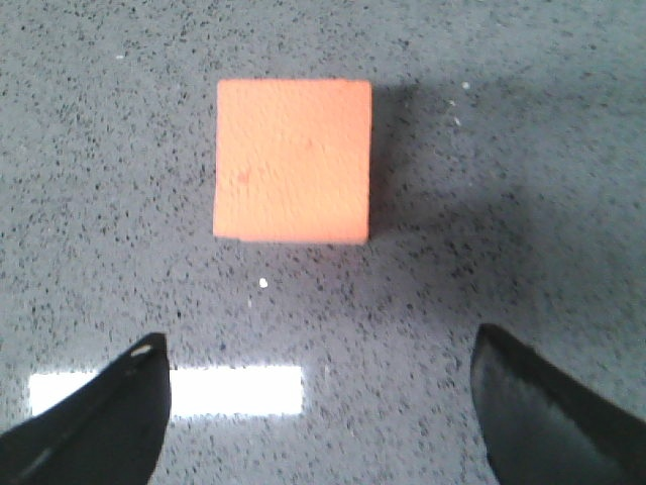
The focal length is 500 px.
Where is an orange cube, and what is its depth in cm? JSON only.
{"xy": [293, 138], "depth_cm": 19.0}
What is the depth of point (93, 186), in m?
0.26
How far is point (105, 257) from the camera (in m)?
0.25
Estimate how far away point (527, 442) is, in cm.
8.8
